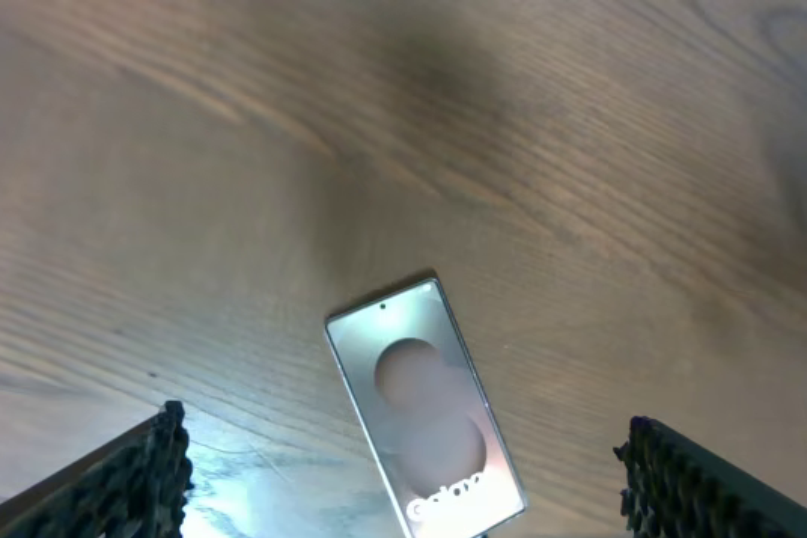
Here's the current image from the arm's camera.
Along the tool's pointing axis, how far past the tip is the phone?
approx. 173 mm
